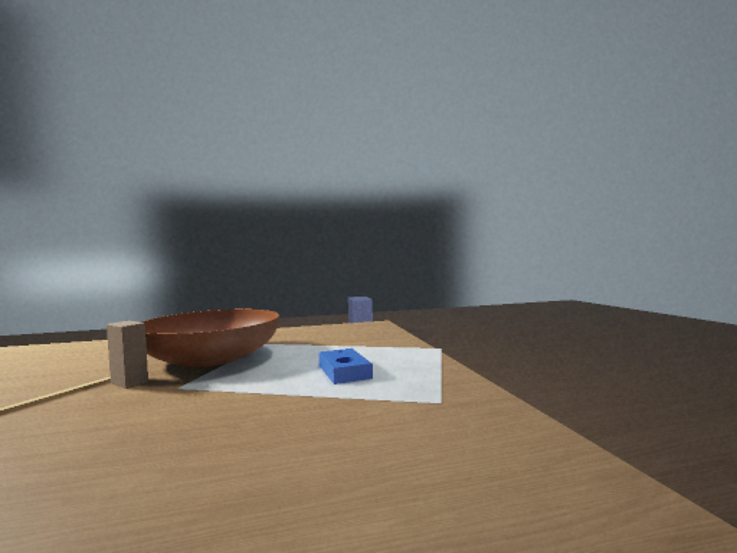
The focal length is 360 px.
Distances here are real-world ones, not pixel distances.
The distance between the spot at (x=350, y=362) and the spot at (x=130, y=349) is 273 millimeters.
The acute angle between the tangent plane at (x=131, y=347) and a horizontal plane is 90°.
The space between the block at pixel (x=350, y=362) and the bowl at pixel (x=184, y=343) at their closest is 85 millimeters.
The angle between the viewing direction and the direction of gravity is 86°.
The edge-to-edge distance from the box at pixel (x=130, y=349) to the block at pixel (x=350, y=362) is 219 millimeters.
